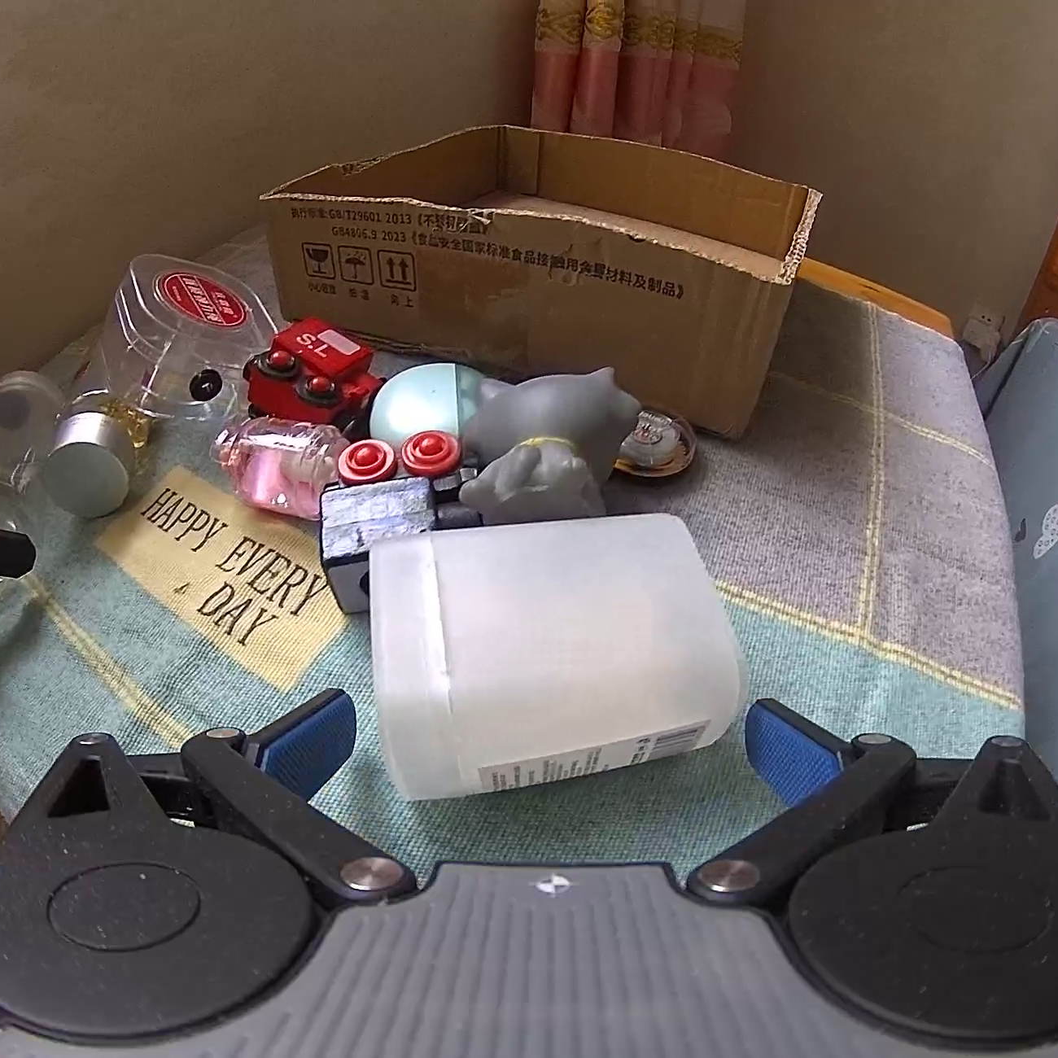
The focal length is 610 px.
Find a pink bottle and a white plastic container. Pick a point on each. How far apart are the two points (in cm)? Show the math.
Pink bottle: at (281, 465), depth ≈ 18.9 cm
White plastic container: at (543, 652), depth ≈ 13.2 cm
Gap across the image ≈ 10.4 cm
Depth gap = 18.9 - 13.2 = 5.7 cm
Straight-line distance = sqrt(gap across the image^2 + depth gap^2) = sqrt(10.4^2 + 5.7^2) = 11.9 cm
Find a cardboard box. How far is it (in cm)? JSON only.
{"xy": [525, 251], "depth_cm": 21.3}
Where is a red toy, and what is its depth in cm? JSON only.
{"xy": [312, 376], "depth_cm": 20.8}
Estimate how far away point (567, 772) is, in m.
0.132
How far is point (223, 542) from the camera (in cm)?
19.6
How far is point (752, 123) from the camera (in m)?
1.015
